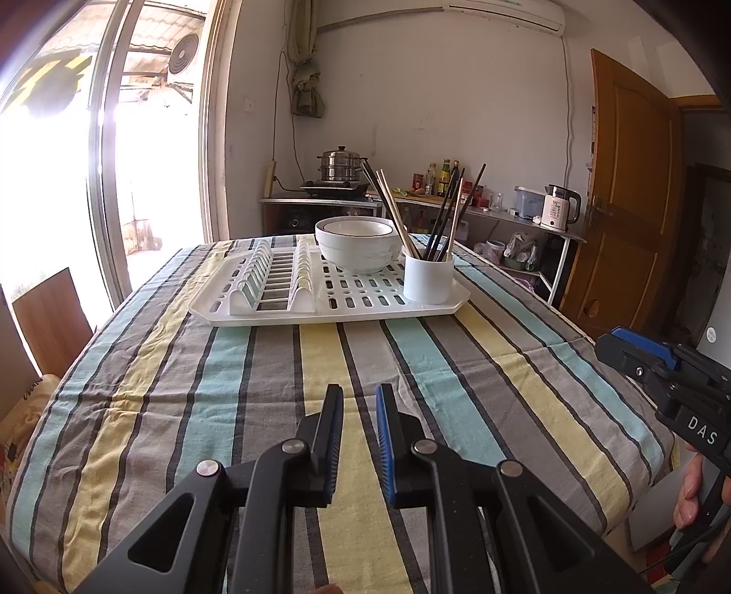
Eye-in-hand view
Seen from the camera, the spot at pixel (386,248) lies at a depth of 16.5 in.
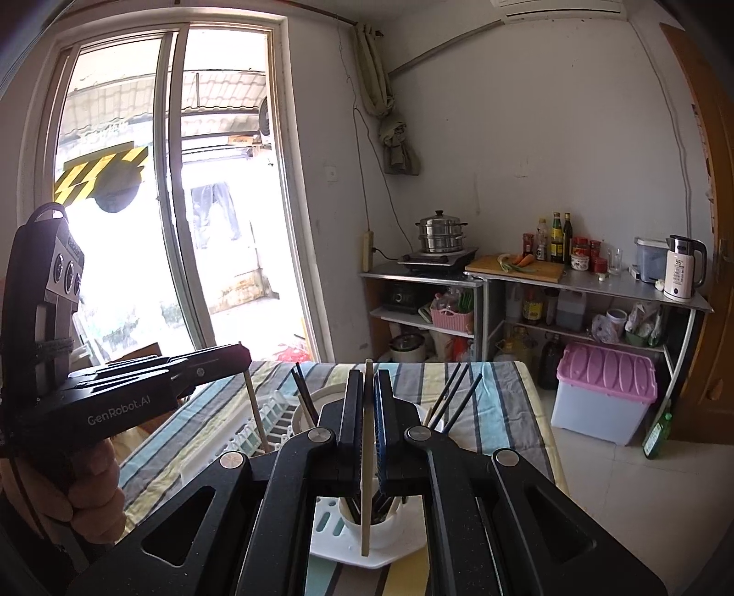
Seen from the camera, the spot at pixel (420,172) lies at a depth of 65.7 in.
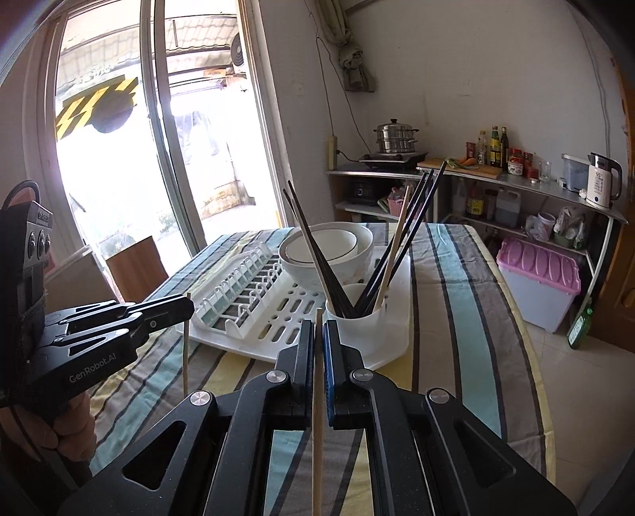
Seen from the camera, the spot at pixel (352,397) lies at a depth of 2.8 in.
